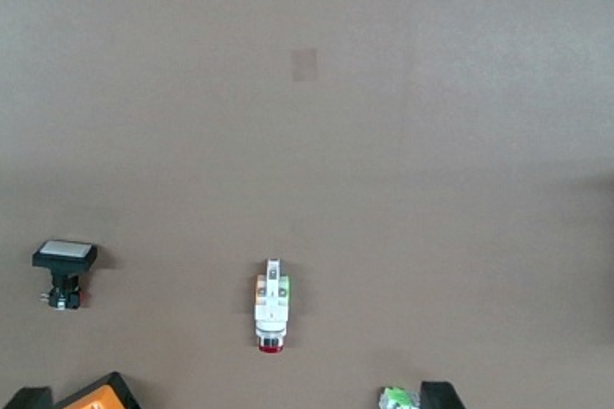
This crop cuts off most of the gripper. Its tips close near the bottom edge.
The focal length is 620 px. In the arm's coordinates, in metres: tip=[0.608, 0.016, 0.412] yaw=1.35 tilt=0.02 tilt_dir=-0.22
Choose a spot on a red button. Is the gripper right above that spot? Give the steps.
Red button: pixel (271, 305)
Spot straight below the gripper: (269, 183)
Gap right in the picture ≈ -0.001 m
Gap up in the picture ≈ -0.107 m
Picture right, in the arm's axes = (cos(yaw), sin(yaw)) = (cos(1.35), sin(1.35)) = (0.219, 0.976)
Picture up, in the arm's axes = (-sin(yaw), cos(yaw)) = (-0.976, 0.219)
Move = gap right × picture right + gap up × picture up = -0.001 × (0.219, 0.976) + (-0.107) × (-0.976, 0.219) = (0.104, -0.024) m
Target = tip + move = (0.608, 0.016) + (0.104, -0.024) = (0.712, -0.008) m
Distance to move = √(0.104² + (-0.024)²) = 0.107 m
Lined up (within 0.02 m)? 0.107 ≥ 0.02, so no
